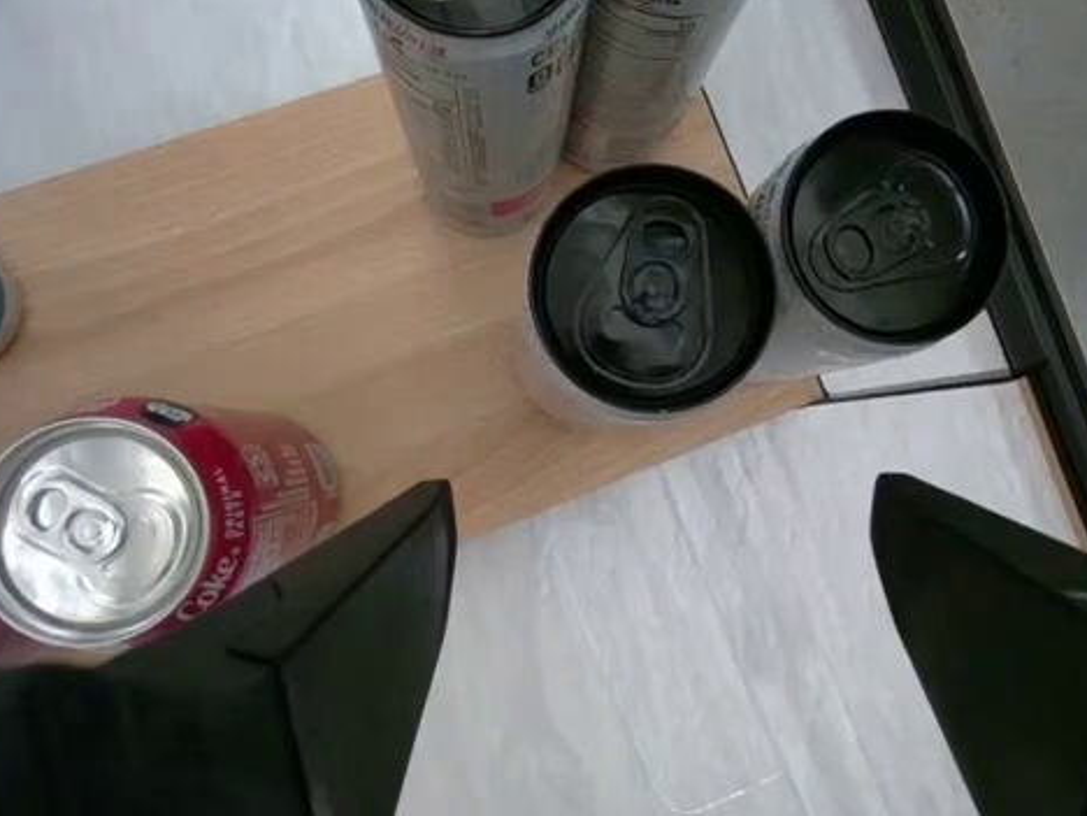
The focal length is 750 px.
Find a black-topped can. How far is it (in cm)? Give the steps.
Location: (651, 294)
Edge pixels: (648, 166), (648, 421)
Apparent size = 421 − 166 = 255 px
Real size ≈ 5.4 cm
Depth = focal length × real size ÷ apparent size = 750 × 5.4 ÷ 255 = 15.9 cm
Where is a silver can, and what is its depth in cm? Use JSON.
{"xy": [474, 38], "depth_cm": 16.8}
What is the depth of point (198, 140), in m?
0.304
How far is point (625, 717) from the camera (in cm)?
34.7
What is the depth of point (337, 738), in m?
0.068
